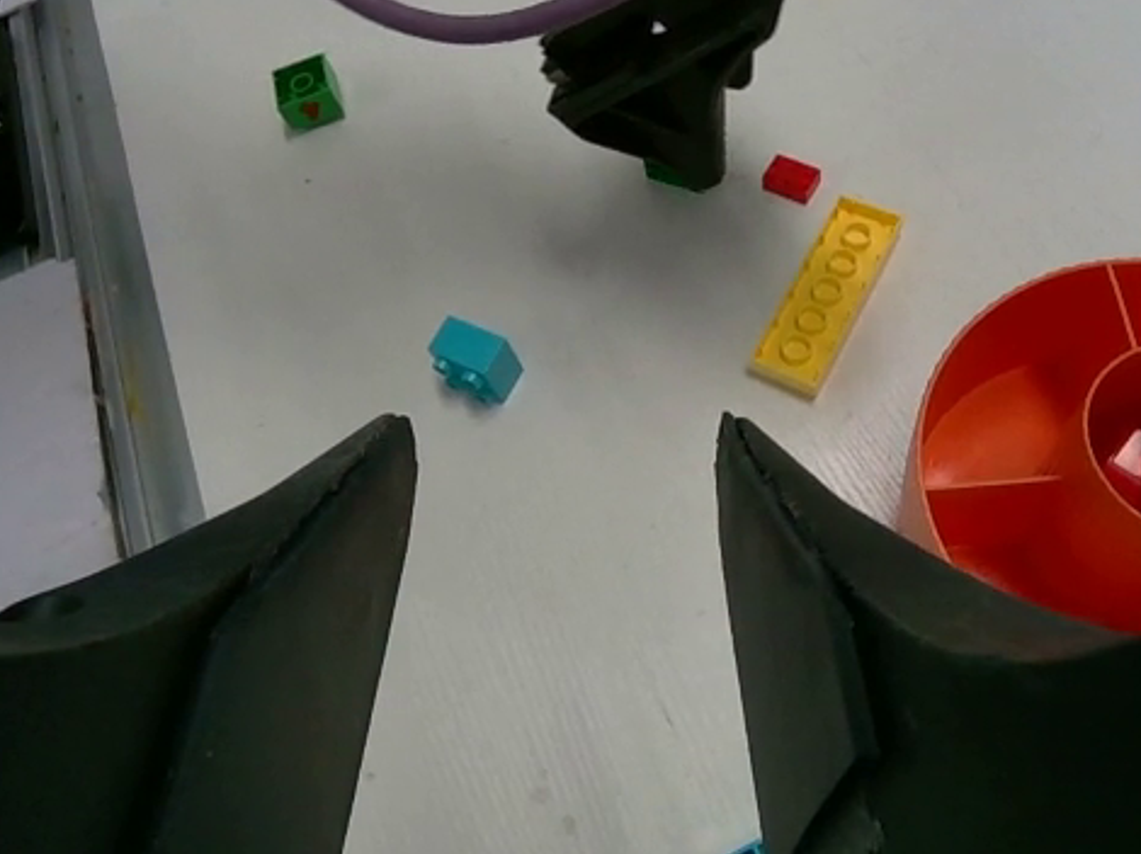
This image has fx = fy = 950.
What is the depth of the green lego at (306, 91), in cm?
55.8
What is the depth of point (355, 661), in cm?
11.5
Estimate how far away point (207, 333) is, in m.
0.486
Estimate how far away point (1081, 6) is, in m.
0.488
